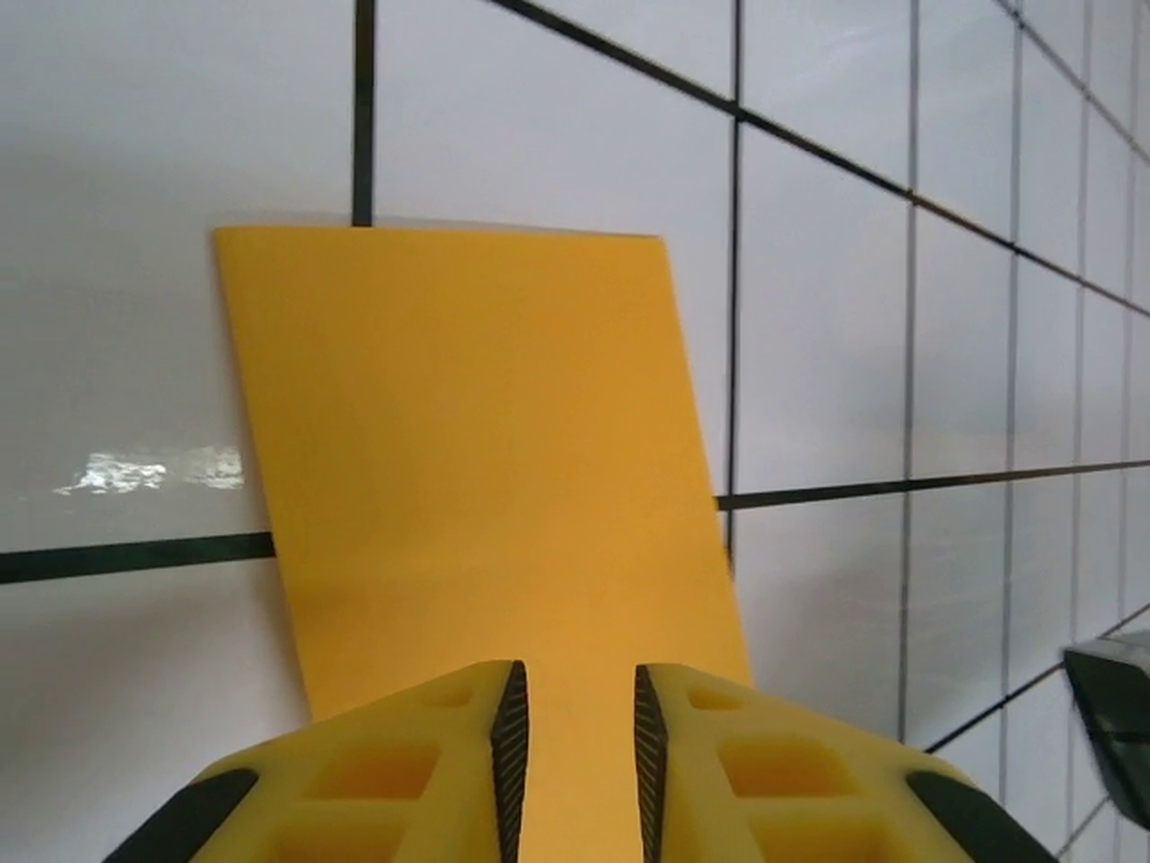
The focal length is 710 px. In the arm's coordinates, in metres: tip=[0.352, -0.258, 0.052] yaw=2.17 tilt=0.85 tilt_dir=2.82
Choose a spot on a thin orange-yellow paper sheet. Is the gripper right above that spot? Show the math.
Thin orange-yellow paper sheet: at (473, 405)
Going straight down, the gripper lands at: (419, 631)
Offset right in the picture ≈ 0.010 m
Offset up in the picture ≈ 0.040 m
Picture right, in the arm's axes = (cos(yaw), sin(yaw)) = (cos(2.17), sin(2.17)) = (-0.564, 0.826)
Picture up, in the arm's axes = (-sin(yaw), cos(yaw)) = (-0.826, -0.564)
Move = offset right · picture right + offset up · picture up = 0.010 · (-0.564, 0.826) + 0.040 · (-0.826, -0.564) = (-0.039, -0.014) m
New position = tip + move = (0.352, -0.258) + (-0.039, -0.014) = (0.313, -0.272) m
Distance to move = √((-0.039)² + (-0.014)²) = 0.041 m
Lined up (within 0.02 m)? 0.041 ≥ 0.02, so no
